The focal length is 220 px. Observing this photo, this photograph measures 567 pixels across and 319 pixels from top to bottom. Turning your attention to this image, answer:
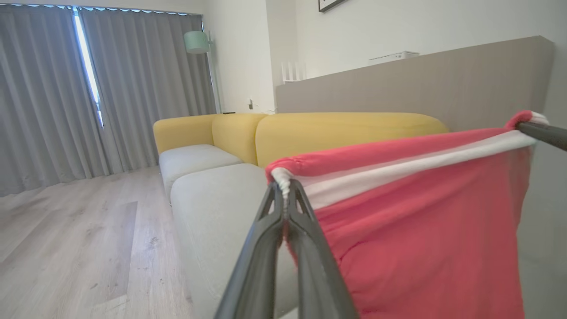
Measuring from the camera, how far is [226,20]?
228.5 centimetres

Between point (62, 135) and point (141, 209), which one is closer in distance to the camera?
point (141, 209)

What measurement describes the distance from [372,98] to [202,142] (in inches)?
78.32

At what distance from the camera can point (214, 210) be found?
837 mm

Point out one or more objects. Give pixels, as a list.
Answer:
- red garment (421, 230)

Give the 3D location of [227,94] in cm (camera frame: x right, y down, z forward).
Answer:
(-69.7, -94.7, 268.5)

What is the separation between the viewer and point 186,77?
303.2cm

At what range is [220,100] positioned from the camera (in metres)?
2.978

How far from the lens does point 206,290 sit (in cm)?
52.7

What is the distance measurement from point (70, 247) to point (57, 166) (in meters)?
1.967

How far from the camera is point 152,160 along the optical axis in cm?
302.7

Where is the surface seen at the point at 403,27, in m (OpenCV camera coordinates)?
(0.616, -0.734, 1.083)

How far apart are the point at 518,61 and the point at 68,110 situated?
374.0cm

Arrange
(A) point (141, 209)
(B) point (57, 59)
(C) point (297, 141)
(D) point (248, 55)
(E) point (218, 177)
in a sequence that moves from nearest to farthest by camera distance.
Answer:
(C) point (297, 141) < (E) point (218, 177) < (A) point (141, 209) < (D) point (248, 55) < (B) point (57, 59)

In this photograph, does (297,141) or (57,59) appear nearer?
(297,141)

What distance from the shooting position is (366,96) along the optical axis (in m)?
1.055

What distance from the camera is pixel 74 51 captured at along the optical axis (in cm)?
235.0

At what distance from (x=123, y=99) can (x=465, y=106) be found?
11.161 feet
